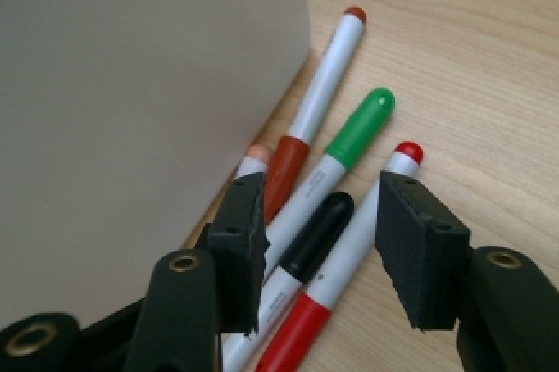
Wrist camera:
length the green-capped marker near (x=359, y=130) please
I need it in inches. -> 1.8 inches
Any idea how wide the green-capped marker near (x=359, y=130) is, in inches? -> 0.7 inches
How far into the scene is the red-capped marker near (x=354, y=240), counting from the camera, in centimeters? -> 16.5 centimeters
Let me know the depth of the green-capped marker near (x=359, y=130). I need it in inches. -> 7.1 inches
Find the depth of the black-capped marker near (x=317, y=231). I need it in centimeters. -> 16.8 centimeters
